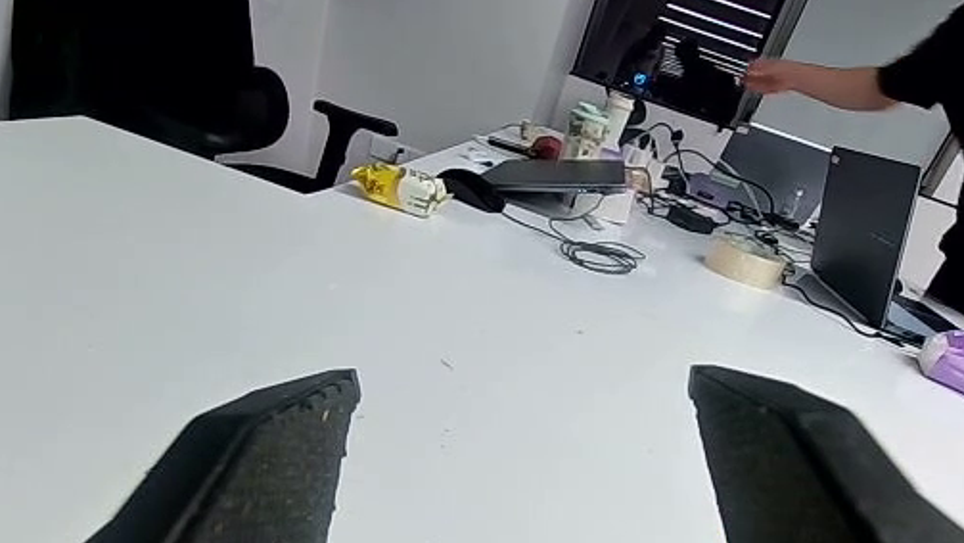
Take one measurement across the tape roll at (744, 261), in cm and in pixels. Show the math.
Physical size ≈ 11.3 cm
Edge pixels: (711, 248), (782, 276)
Size in the image = √((782 - 711)² + (276 - 248)²) = 76 px
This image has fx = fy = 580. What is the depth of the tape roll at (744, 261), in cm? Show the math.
Distance = focal length × physical size / size in the image = 580 × 11.3 / 76 = 86.2 cm
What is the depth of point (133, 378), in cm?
27.4
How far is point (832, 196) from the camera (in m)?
1.072
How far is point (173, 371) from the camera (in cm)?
29.0
